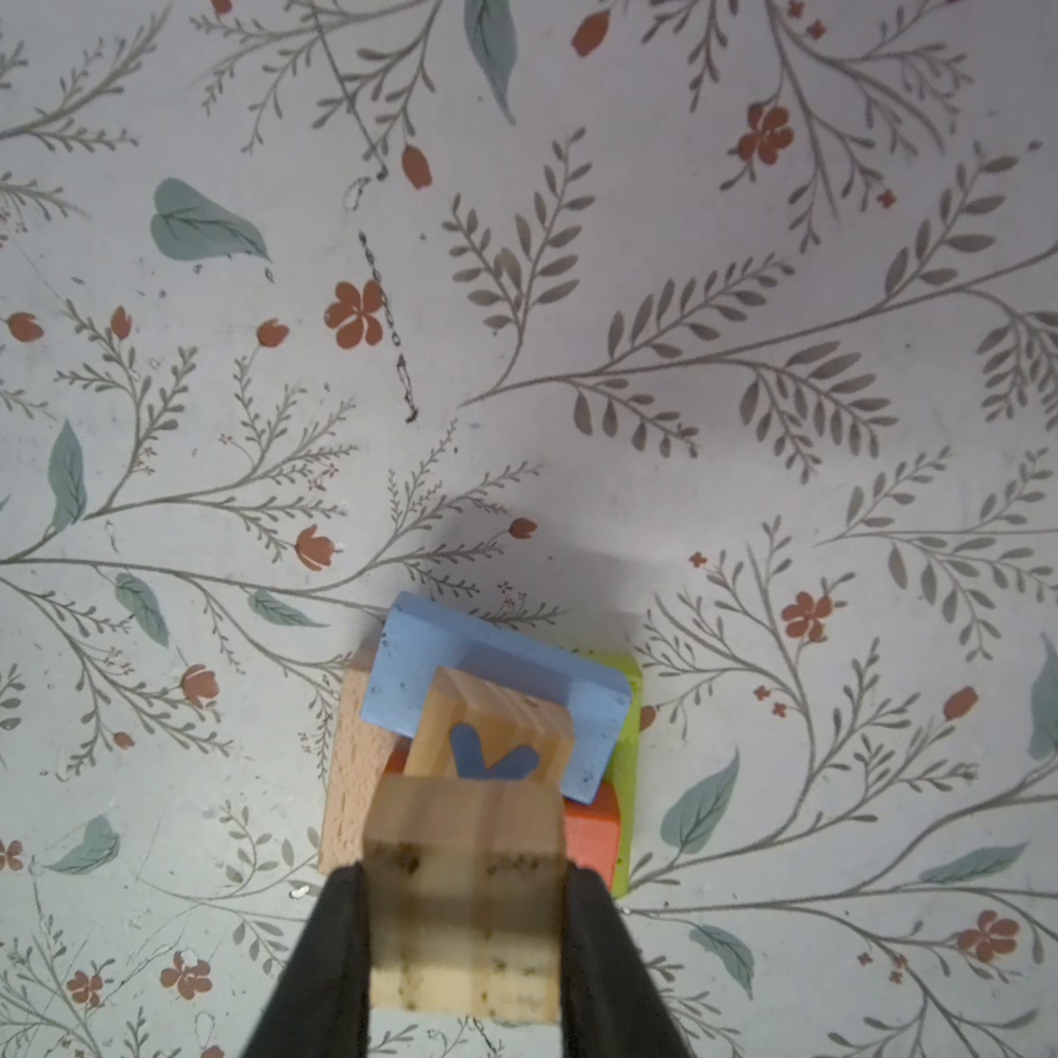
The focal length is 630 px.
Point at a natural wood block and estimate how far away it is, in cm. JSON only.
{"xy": [465, 915], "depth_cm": 8.8}
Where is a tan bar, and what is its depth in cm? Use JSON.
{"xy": [353, 779], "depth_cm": 17.3}
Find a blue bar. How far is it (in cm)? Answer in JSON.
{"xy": [500, 662], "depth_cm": 14.8}
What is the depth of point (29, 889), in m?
0.204
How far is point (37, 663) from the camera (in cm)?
19.0
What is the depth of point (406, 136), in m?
0.158
